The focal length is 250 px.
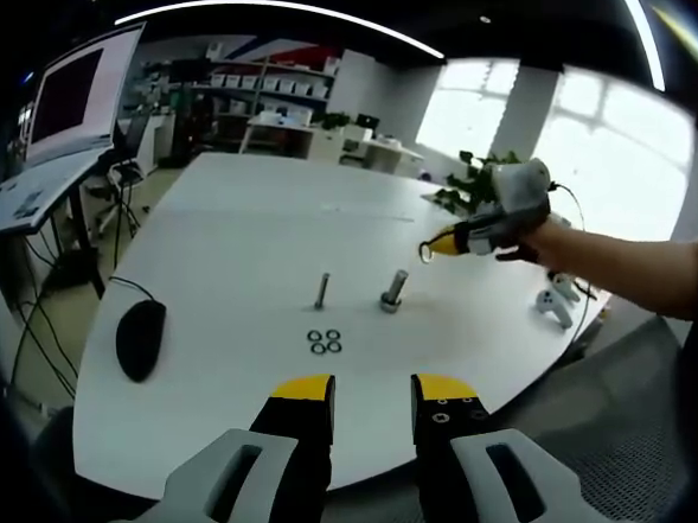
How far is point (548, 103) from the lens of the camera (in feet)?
5.636

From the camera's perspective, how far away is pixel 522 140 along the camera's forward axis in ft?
7.060

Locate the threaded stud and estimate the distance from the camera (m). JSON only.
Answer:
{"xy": [394, 291], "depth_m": 0.374}

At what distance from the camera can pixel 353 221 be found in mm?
646

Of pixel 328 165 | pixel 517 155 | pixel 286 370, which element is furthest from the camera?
pixel 517 155

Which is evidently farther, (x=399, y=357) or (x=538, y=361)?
(x=538, y=361)

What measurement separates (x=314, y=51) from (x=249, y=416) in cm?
608.3

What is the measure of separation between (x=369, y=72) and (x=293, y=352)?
6062mm

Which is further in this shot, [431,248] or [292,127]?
[292,127]

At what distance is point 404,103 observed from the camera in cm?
439.5

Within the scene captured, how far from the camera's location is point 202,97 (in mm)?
3111

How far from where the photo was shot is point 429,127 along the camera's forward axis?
373.7 cm

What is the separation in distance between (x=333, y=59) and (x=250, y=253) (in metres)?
5.725

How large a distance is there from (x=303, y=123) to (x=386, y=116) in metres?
2.810

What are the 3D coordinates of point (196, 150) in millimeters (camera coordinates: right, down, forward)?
(-2834, -2017, 3636)

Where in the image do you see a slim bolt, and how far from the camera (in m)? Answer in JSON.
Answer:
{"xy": [321, 289], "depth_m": 0.338}

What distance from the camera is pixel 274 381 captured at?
0.800 feet

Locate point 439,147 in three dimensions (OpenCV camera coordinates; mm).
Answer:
(1416, -1839, 3548)

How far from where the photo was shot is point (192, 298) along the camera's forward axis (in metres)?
0.303
